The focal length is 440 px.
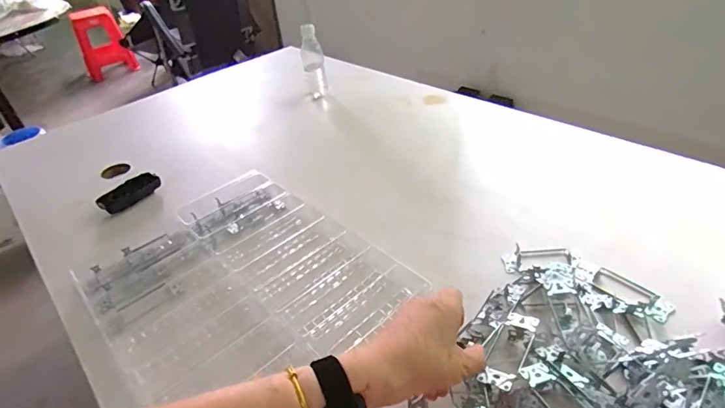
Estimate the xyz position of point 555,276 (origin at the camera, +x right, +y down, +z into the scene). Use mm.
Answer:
(238, 90, 543)

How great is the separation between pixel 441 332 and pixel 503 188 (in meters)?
0.410

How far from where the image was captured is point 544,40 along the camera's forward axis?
1.590 metres

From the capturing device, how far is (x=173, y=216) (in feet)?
2.307

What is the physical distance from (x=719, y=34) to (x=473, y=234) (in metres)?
1.335

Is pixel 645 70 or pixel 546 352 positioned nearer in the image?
pixel 546 352

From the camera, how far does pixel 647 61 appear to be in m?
1.495

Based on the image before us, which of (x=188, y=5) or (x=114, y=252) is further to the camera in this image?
(x=188, y=5)

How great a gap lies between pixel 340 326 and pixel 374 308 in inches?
1.95

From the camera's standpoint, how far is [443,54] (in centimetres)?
186.8

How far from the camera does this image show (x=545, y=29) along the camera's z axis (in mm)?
1582

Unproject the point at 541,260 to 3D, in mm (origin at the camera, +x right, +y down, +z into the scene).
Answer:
(242, 76, 595)

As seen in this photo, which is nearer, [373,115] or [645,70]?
[373,115]

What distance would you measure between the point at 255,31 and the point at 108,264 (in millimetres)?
2107

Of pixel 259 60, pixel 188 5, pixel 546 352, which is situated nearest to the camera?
pixel 546 352

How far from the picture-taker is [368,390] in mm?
344

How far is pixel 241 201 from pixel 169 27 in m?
1.980

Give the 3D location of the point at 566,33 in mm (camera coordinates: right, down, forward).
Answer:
(724, -606, 1563)

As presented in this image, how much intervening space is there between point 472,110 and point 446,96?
0.082 metres

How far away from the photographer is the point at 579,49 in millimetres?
1562

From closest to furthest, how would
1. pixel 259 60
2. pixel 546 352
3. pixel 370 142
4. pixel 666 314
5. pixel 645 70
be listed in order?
pixel 546 352
pixel 666 314
pixel 370 142
pixel 259 60
pixel 645 70

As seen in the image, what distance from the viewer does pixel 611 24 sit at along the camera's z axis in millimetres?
1497

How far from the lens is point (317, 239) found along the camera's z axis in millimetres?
676
